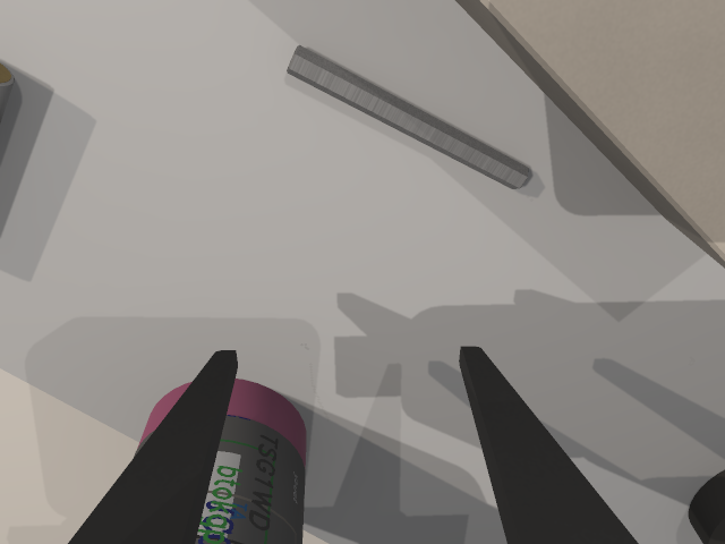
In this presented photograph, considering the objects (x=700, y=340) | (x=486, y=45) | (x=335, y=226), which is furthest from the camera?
(x=700, y=340)

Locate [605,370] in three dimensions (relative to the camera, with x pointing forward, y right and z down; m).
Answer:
(0.174, 0.075, 0.030)

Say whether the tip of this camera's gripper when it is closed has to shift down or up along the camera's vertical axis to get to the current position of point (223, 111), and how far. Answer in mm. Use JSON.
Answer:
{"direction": "up", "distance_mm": 53}

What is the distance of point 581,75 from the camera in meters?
0.090

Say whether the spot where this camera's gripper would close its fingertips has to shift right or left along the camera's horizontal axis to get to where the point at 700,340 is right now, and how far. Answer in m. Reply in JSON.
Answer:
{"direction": "right", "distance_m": 0.105}

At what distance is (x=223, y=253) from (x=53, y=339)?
57mm

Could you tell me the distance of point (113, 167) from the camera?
13.3cm

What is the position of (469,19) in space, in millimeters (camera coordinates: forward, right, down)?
(120, 23, -54)

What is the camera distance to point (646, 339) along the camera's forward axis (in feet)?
0.552

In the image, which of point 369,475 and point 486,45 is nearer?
point 486,45

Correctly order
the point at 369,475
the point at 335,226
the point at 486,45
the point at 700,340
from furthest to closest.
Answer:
the point at 369,475 > the point at 700,340 > the point at 335,226 > the point at 486,45

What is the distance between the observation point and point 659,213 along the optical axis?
147mm

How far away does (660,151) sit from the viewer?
3.84 inches

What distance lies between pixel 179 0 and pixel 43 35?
0.098 feet

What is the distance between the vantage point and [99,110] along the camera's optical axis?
0.126 meters

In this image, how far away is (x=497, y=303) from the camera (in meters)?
0.159

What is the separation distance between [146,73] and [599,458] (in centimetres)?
18.4

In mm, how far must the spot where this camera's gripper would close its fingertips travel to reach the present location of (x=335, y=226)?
42

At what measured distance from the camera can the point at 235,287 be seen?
0.497ft

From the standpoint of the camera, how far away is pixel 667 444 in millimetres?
193

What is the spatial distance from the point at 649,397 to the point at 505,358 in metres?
0.053

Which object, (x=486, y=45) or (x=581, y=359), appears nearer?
(x=486, y=45)

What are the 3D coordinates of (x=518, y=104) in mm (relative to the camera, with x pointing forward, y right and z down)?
(130, 36, -39)

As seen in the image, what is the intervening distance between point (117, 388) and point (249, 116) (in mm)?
93

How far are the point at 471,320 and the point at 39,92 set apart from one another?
0.122 m

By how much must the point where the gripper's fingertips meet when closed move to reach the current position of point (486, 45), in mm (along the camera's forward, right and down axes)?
(10, 30, -66)
